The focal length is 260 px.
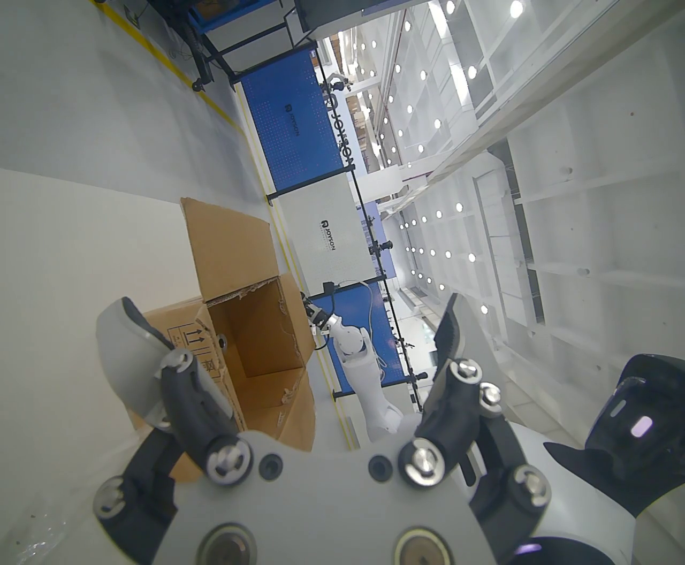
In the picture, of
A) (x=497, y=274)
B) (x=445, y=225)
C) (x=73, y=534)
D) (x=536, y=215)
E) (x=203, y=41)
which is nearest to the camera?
(x=73, y=534)

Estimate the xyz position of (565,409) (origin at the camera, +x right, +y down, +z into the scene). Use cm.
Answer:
(424.8, 218.4, 428.1)

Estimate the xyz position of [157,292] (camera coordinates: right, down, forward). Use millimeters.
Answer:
(-291, 10, 432)

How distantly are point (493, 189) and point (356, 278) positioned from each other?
388.7 centimetres

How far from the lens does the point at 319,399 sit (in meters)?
3.224

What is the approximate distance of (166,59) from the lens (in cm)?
175.9

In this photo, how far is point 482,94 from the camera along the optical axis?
4.412m

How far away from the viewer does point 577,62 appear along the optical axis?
9.747 feet

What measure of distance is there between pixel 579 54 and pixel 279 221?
4418 mm

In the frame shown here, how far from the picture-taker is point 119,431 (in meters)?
0.308

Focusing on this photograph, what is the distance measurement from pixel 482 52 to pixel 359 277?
447.3 cm

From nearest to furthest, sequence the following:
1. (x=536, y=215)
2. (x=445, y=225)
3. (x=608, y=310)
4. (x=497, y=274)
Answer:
(x=608, y=310) < (x=536, y=215) < (x=497, y=274) < (x=445, y=225)

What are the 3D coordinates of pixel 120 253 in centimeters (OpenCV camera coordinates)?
(-31.5, -5.1, 37.7)

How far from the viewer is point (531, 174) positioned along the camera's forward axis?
4313 millimetres

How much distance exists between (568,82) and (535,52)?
0.674 meters

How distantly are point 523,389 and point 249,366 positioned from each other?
259.12 inches

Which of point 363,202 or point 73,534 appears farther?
point 363,202

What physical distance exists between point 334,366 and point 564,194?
4.553 m

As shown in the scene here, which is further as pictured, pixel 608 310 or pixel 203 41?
pixel 608 310

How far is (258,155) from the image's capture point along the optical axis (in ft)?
10.250

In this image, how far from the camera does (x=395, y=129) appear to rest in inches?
262.05

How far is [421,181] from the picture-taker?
622.5 cm

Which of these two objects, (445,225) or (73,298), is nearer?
(73,298)
